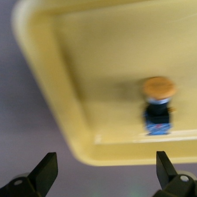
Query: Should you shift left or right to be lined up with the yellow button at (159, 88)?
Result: right
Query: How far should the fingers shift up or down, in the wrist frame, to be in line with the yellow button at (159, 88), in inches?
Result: up: 2.4
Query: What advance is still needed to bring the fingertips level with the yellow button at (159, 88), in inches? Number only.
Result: 1.9
